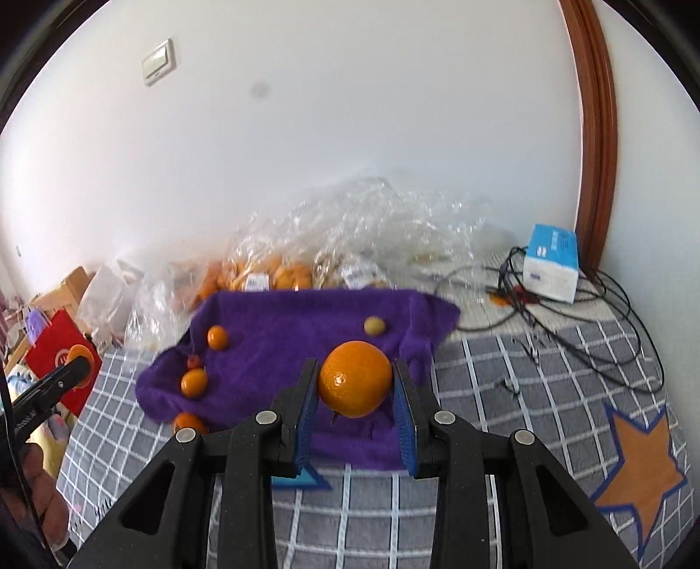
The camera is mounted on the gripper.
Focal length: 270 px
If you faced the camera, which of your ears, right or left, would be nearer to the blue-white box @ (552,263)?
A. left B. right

A

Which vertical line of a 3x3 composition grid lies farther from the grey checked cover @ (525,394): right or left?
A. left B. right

A

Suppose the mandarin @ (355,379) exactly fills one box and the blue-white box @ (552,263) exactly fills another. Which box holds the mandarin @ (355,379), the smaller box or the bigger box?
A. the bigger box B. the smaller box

B

